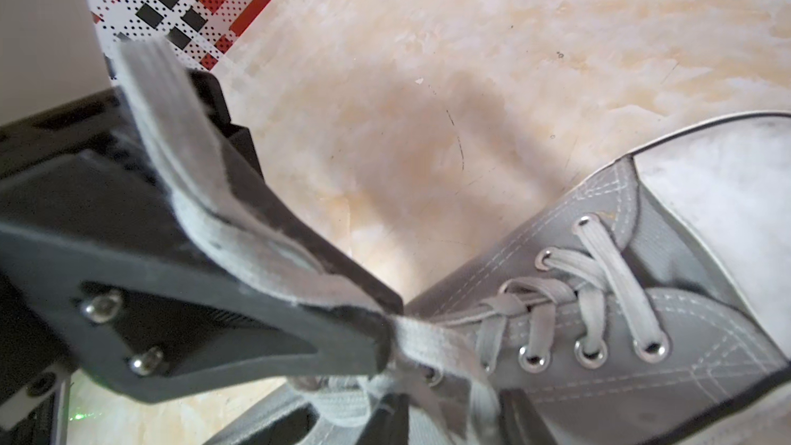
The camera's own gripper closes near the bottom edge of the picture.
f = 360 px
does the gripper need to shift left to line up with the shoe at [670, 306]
nope

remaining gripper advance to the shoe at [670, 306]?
approx. 2.1 centimeters

